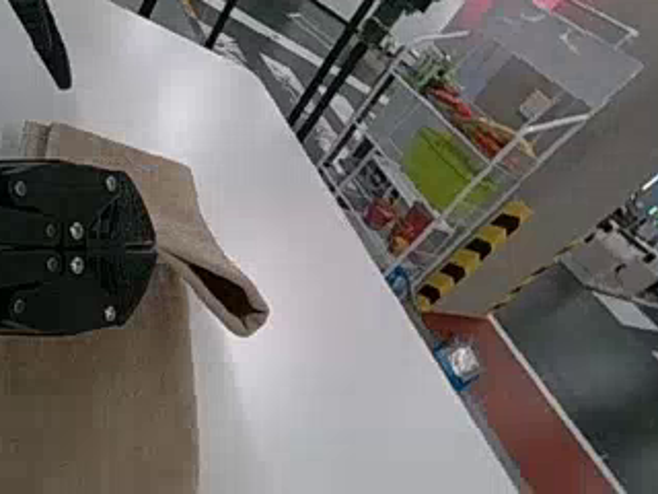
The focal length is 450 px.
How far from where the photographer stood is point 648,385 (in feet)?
14.65

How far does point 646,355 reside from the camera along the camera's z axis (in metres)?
5.38

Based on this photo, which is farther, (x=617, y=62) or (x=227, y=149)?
(x=617, y=62)

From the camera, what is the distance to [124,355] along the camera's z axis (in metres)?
0.33

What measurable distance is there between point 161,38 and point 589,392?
12.155 feet

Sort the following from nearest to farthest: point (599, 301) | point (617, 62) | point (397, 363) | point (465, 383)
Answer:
point (397, 363) < point (617, 62) < point (465, 383) < point (599, 301)

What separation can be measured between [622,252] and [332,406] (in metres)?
7.89

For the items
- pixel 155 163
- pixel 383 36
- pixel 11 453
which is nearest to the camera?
pixel 11 453

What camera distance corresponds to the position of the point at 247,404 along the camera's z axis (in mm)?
393

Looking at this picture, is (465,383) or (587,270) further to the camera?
(587,270)

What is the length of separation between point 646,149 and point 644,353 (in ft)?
13.57

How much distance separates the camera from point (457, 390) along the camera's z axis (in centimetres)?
216.9

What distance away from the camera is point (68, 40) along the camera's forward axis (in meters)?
0.67

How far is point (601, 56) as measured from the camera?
1.64 meters

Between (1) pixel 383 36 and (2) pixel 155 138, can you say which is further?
(1) pixel 383 36

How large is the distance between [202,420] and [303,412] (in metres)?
0.11

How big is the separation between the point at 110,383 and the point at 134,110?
0.47 metres

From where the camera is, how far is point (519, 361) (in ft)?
9.99

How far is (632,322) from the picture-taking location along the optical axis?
20.435ft

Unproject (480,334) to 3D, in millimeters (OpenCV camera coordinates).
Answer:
(988, 576, 2992)

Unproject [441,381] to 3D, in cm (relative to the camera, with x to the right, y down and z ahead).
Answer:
(14.7, 17.8, 59.9)

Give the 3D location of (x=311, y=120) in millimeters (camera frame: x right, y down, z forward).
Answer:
(-111, -766, 2701)

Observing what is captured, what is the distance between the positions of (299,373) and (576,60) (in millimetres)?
1771
